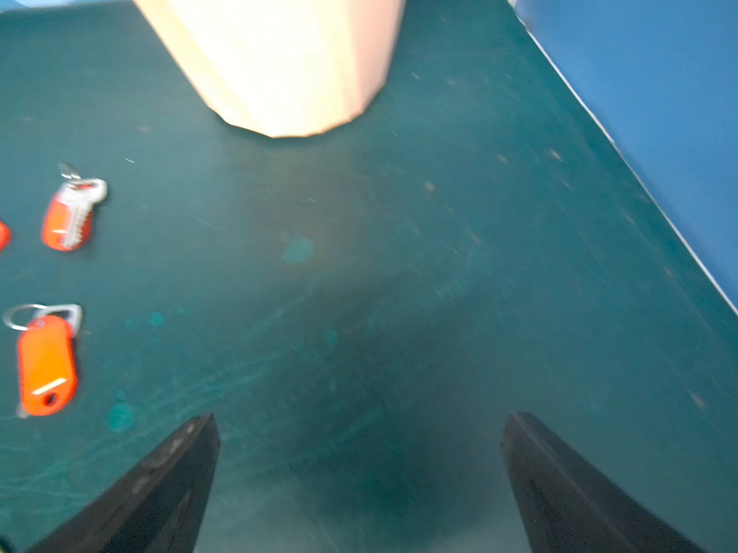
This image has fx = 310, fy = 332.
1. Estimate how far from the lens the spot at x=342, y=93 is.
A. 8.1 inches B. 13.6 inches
A. 8.1 inches
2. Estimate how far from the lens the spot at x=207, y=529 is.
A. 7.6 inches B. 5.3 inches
B. 5.3 inches
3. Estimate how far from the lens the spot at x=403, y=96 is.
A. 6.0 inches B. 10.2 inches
B. 10.2 inches
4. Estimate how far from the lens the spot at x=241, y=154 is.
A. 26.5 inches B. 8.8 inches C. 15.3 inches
B. 8.8 inches
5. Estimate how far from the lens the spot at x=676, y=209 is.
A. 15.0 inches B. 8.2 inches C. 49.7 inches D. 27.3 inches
B. 8.2 inches
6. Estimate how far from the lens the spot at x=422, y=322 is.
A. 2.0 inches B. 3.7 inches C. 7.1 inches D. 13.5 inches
C. 7.1 inches
